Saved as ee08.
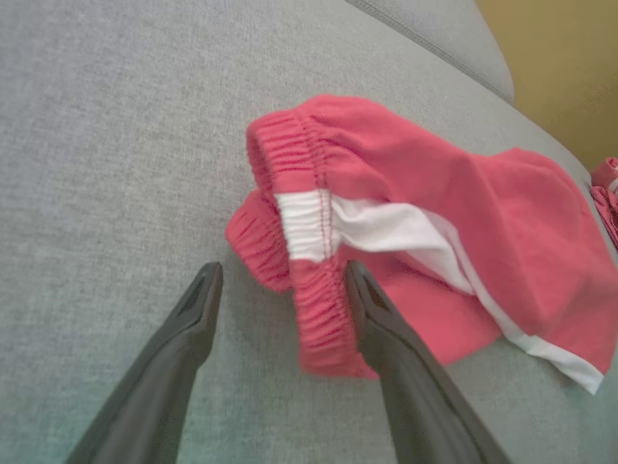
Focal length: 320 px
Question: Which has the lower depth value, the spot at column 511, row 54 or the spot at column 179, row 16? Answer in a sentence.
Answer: Between the spot at column 511, row 54 and the spot at column 179, row 16, the one that comes first in depth is the spot at column 179, row 16.

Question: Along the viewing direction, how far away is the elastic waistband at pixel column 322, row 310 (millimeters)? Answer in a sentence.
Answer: From the viewpoint of this photo, the elastic waistband at pixel column 322, row 310 is 96 mm away.

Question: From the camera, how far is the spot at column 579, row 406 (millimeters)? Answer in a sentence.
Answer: The depth of the spot at column 579, row 406 is 234 mm.

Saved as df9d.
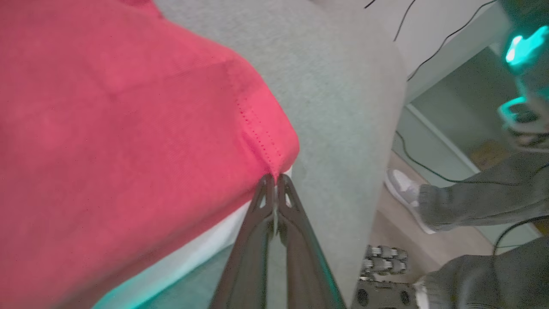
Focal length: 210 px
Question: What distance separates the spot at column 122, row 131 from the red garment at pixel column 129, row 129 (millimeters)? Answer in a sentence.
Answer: The distance of the spot at column 122, row 131 from the red garment at pixel column 129, row 129 is about 3 mm.

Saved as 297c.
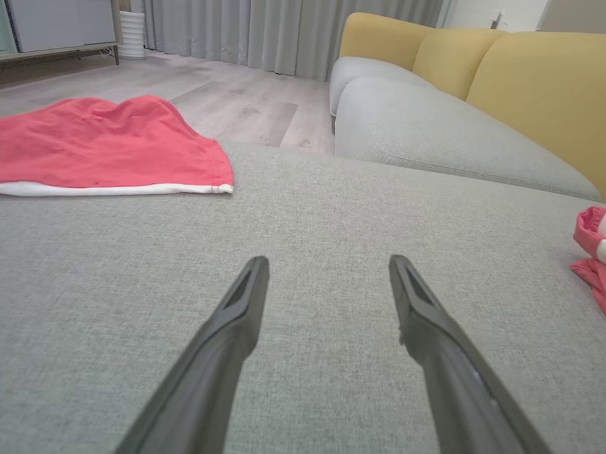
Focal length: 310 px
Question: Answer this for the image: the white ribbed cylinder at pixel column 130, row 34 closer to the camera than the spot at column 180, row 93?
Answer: No

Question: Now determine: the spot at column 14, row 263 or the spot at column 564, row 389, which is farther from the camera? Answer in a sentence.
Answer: Between the spot at column 14, row 263 and the spot at column 564, row 389, the object deeper in the scene is the spot at column 14, row 263.

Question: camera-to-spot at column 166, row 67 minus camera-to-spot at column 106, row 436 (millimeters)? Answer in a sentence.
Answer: Measured from the camera, the spot at column 166, row 67 sits behind the spot at column 106, row 436 by 2709 mm.

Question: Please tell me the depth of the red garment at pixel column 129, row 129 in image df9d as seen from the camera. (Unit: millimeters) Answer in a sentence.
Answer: The red garment at pixel column 129, row 129 in image df9d appears at a camera distance of 81 mm.

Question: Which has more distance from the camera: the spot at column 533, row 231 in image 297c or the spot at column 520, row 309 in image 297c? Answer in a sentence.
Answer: Comparing the spot at column 533, row 231 in image 297c and the spot at column 520, row 309 in image 297c, the more distant object is the spot at column 533, row 231 in image 297c.

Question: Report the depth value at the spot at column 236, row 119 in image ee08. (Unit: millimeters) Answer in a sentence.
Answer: The camera is separated from the spot at column 236, row 119 in image ee08 by 159 mm.

